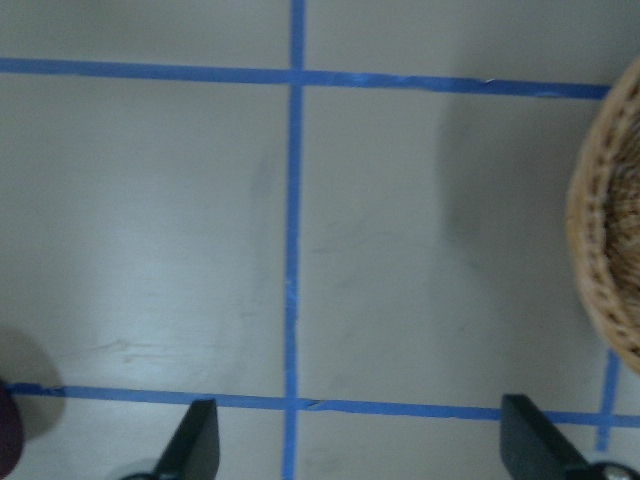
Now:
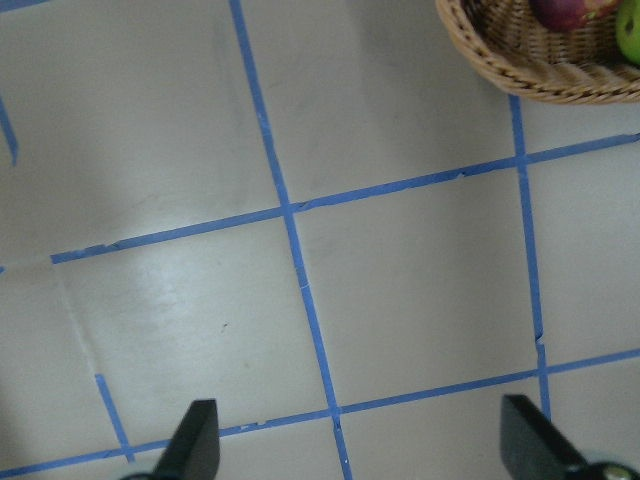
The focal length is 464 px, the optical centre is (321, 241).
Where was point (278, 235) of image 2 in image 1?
[271, 432]
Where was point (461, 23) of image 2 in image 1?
[597, 271]
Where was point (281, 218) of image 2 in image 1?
[281, 412]
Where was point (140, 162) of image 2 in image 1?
[118, 298]
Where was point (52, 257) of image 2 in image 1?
out of view
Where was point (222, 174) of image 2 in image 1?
[220, 340]
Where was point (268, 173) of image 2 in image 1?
[279, 354]
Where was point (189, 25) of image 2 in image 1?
[230, 153]
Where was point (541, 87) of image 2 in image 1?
out of view
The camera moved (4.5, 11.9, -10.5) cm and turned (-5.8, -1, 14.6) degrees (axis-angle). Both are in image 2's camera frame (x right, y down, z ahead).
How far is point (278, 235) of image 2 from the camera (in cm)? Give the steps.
In image 1: (271, 432)
Lens distortion: small
Corrected for the turn = (271, 432) rotated by (5.8, 1, -14.6) degrees = (323, 385)
Shift in y = 385 - 235 = 150 px
Pixels from centre = 385 - 241 = 144 px
Depth = (focal length · move down - pixels from centre · move ahead) / shift = (464 · 11.9 - 144 · (-10.5)) / 150 = (5521.6 - (-1512)) / 150 = 7033.6 / 150 = 46.9 cm
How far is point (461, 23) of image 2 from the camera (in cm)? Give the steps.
In image 1: (597, 271)
Lens distortion: small
Corrected for the turn = (597, 271) rotated by (5.8, 1, -14.6) degrees = (602, 152)
Shift in x = 602 - 461 = 141 px
Pixels from centre = 602 - 321 = 281 px
Depth = (focal length · move right - pixels from centre · move ahead) / shift = (464 · 4.5 - 281 · (-10.5)) / 141 = (2088 - (-2950.5)) / 141 = 5038.5 / 141 = 35.7 cm
